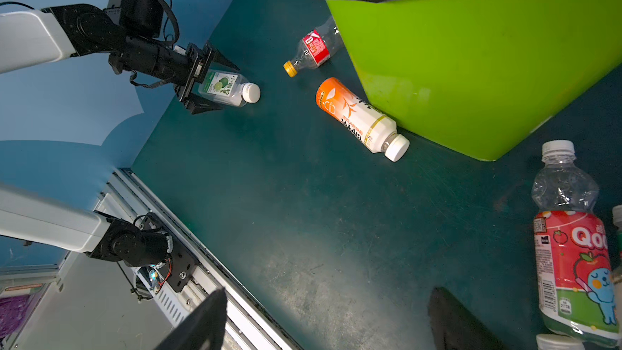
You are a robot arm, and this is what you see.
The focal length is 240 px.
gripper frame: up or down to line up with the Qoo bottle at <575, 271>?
Go down.
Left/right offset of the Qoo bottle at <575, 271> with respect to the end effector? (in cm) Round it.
Roughly 27 cm to the right.
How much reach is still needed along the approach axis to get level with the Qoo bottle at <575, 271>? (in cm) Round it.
12 cm more.
